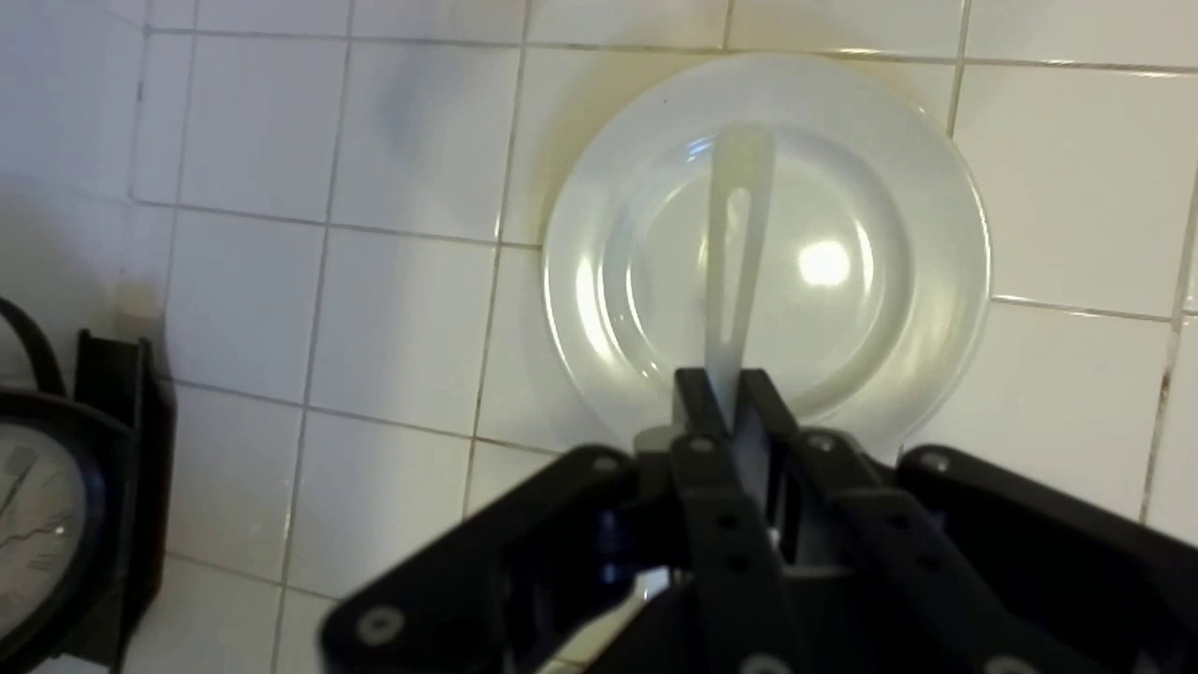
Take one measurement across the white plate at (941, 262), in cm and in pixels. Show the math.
True size ≈ 21.6 cm
Edges: (543, 236), (989, 269)
Apparent size = sqrt((989 - 543)^2 + (269 - 236)^2) = 447 px
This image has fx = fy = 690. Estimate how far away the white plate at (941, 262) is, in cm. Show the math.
Depth = focal length * true size / apparent size = 690 * 21.6 / 447 = 33.3 cm
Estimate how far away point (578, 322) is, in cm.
35.9
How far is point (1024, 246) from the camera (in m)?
0.324
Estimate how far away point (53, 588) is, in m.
0.390
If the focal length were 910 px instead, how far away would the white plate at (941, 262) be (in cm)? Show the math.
Depth = focal length * true size / apparent size = 910 * 21.6 / 447 = 44.0 cm
